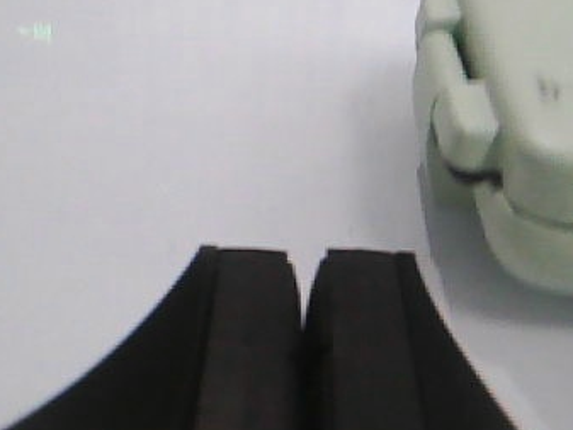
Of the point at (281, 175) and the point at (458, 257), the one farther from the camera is the point at (281, 175).
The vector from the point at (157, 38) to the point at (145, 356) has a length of 60.1 cm.
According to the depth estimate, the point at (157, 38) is 66.3 cm from the camera.
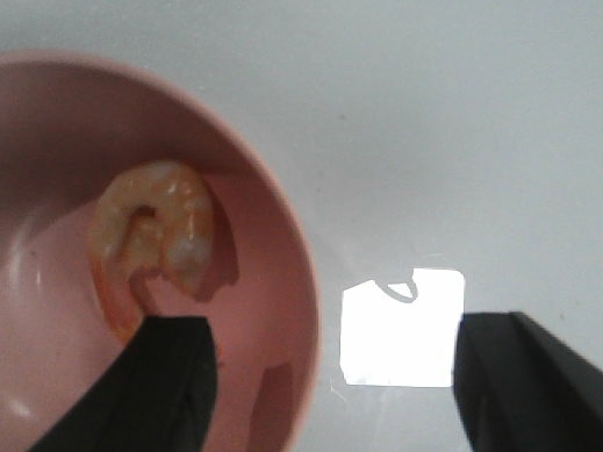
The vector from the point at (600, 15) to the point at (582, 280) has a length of 9.5 cm.
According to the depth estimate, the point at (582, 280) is 21.0 cm from the camera.
